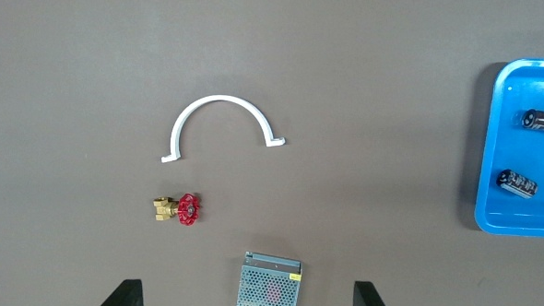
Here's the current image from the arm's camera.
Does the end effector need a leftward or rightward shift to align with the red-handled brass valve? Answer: Going by the photo, left.
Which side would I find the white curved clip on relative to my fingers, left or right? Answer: It's right for the white curved clip.
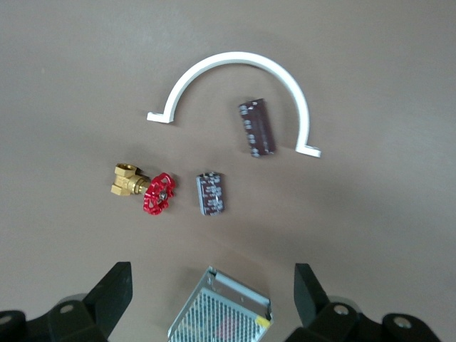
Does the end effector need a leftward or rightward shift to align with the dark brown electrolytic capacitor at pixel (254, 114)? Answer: Going by the photo, right.
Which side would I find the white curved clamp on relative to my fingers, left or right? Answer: It's right for the white curved clamp.
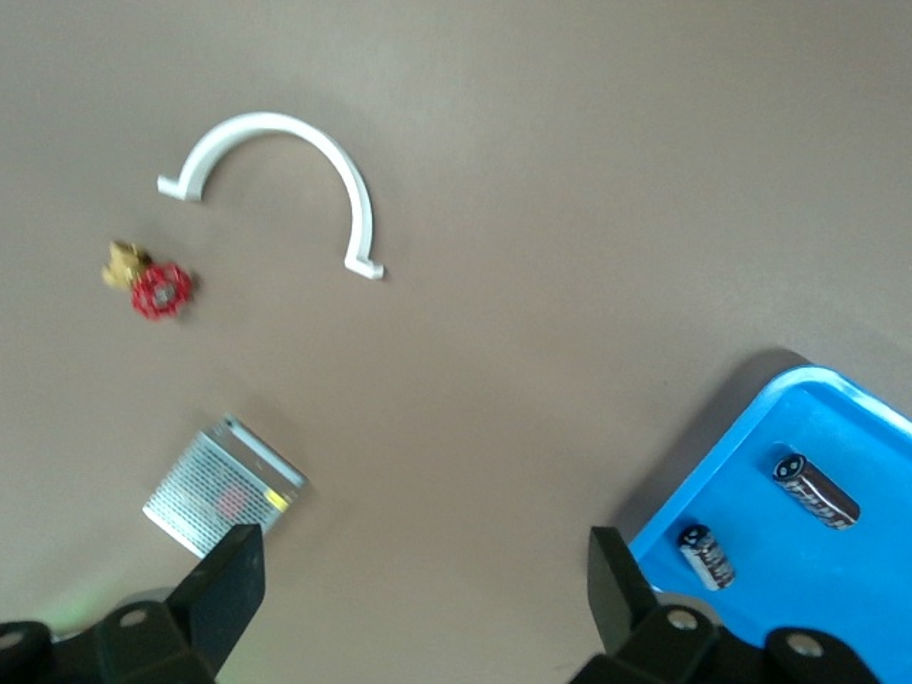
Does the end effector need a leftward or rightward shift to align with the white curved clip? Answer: Going by the photo, left.
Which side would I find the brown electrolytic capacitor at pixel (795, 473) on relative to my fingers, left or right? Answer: It's right for the brown electrolytic capacitor at pixel (795, 473).
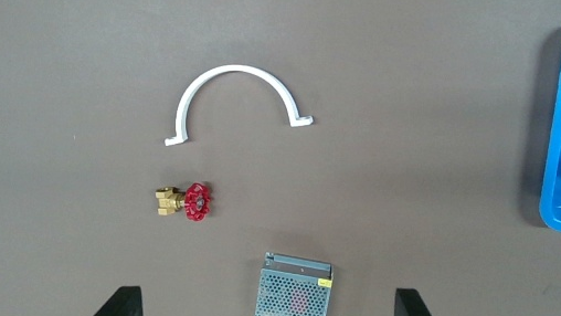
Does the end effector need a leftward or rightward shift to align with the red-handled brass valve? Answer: Going by the photo, left.
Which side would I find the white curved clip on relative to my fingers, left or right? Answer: It's right for the white curved clip.
